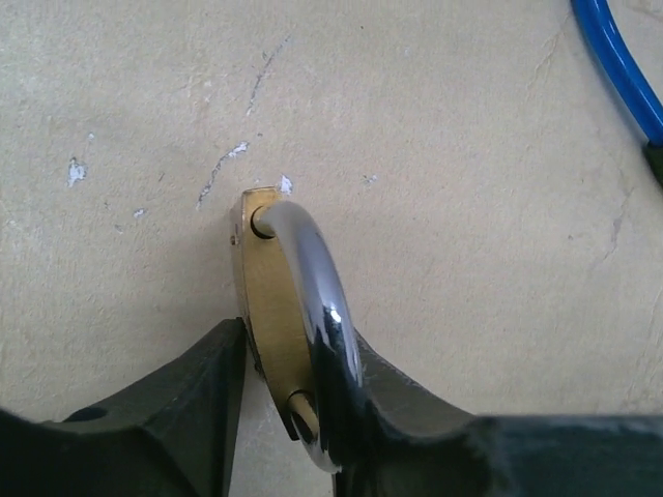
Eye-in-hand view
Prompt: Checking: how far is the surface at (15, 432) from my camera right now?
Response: Around 1.5 in.

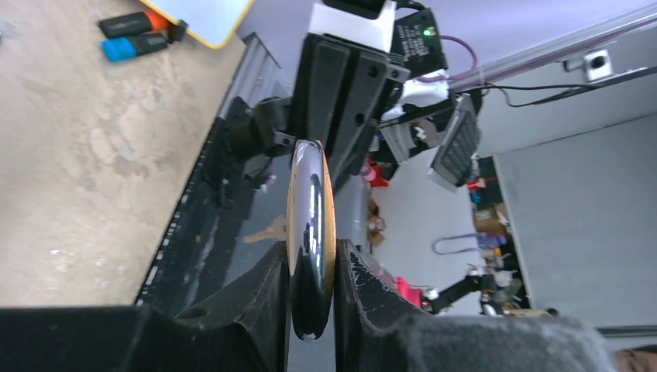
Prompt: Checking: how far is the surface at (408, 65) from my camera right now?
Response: Around 11.6 in.

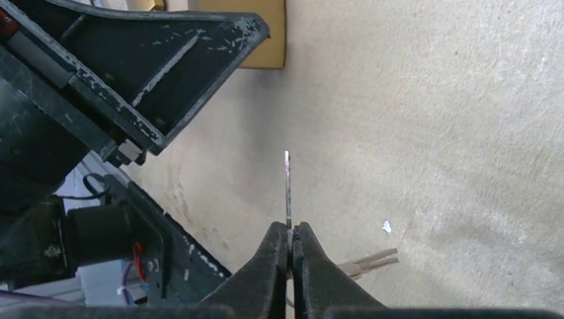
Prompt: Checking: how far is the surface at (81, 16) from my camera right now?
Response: Around 7.5 in.

